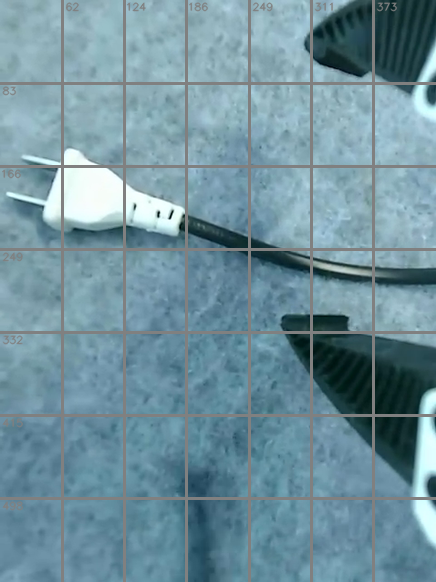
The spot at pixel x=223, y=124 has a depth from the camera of 13.4 centimeters.
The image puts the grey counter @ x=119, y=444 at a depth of 12.0 centimeters.
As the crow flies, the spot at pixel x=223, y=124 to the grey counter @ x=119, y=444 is 10.5 centimeters.
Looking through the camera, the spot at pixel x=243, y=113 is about 13.5 centimeters away.
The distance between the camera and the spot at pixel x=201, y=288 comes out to 12.7 centimeters.
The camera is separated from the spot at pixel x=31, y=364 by 12.3 centimeters.
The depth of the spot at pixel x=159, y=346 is 12.5 centimeters.
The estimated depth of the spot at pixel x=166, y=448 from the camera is 12.1 centimeters.
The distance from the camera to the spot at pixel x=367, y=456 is 12.2 centimeters.
